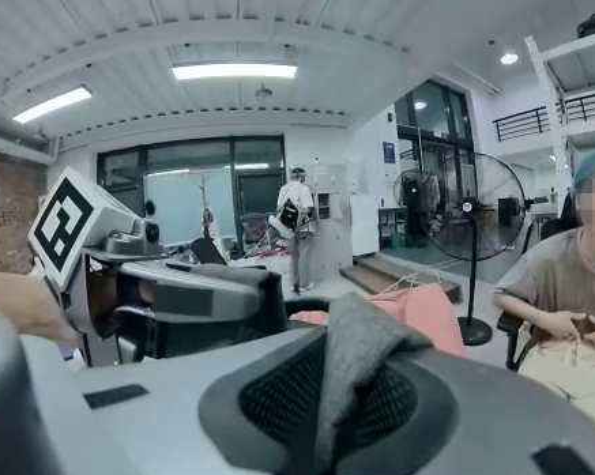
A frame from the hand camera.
Determine whether pixel (172, 146) is positioned farther from the camera than pixel (402, 149).
no
Identify the one closer to the camera: pixel (279, 67) or pixel (372, 131).
pixel (279, 67)
Estimate depth: pixel (311, 176). Roughly is fine.
3.2 meters
How far does the camera sit from pixel (179, 117)? Roughly is fine.
3.1 meters
Depth reading at pixel (230, 164)? Roughly is fine.
3.6 meters
